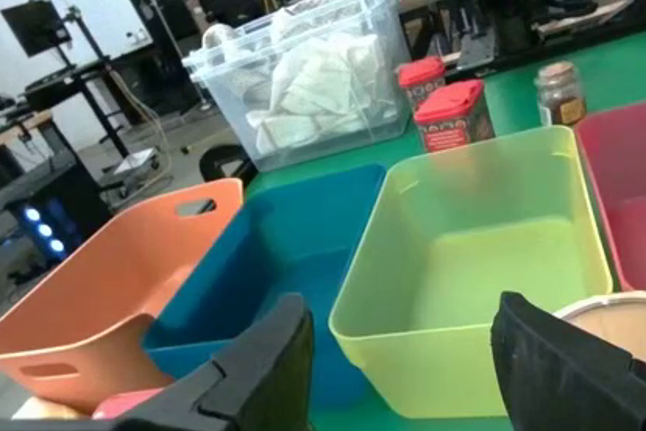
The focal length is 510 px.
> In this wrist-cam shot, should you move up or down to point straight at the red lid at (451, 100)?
up
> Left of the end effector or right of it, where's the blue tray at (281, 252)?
left
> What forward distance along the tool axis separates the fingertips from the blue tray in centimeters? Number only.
34.7
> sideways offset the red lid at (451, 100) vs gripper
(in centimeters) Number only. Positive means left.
-7.6
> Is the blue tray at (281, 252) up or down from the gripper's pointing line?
down
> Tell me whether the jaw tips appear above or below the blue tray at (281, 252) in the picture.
below
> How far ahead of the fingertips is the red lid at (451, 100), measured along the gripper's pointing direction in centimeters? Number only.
37.3
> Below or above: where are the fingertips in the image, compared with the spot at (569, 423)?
above
